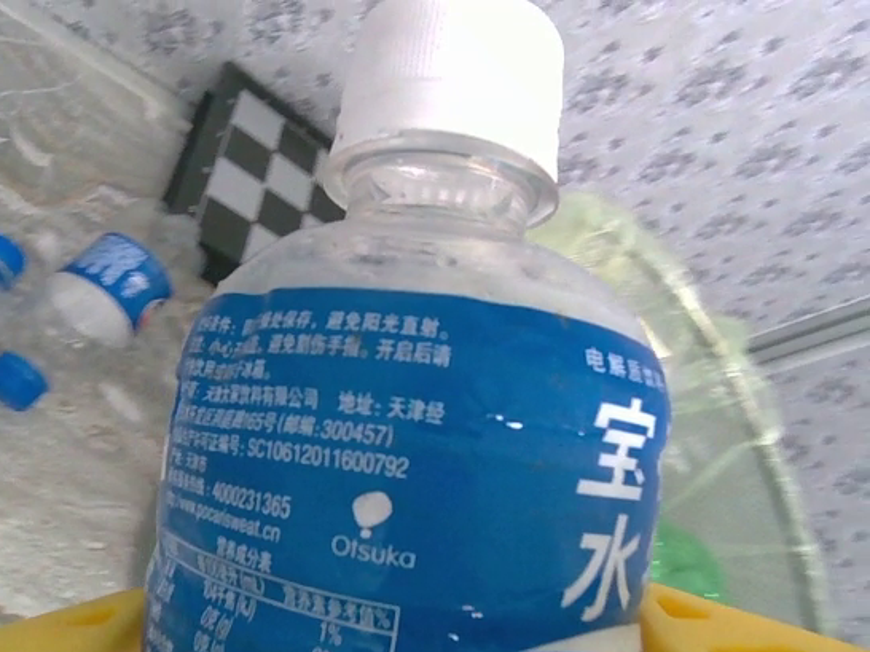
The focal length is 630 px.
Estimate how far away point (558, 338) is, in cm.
6.1
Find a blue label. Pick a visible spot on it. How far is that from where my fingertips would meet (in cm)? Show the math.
Where the fingertips would meet: pixel (376, 618), depth ~ 9.3 cm
Blue label: pixel (408, 502), depth ~ 5.7 cm
Ahead = object depth - fingertip depth = 5.7 - 9.3 = -3.6 cm
Right of the fingertips ~ 0.2 cm
Down from the fingertips ~ -2.4 cm
Distance = sqrt(ahead**2 + right**2 + down**2) = sqrt((-3.6)**2 + 0.2**2 + (-2.4)**2) = 4.3 cm
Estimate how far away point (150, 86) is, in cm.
50.0
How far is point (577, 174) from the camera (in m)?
0.593
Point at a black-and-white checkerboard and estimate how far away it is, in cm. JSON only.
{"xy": [244, 179], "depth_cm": 47.5}
